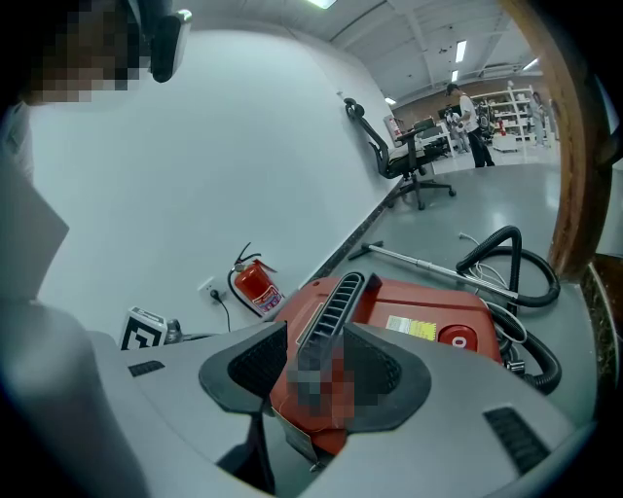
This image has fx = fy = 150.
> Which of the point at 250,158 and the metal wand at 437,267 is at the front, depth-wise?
metal wand at 437,267
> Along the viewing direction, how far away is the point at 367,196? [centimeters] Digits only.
125.4
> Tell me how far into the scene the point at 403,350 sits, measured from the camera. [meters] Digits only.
0.059
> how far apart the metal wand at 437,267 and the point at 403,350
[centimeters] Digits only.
65.6
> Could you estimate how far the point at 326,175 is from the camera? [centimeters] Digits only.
95.0
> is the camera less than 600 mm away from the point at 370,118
No
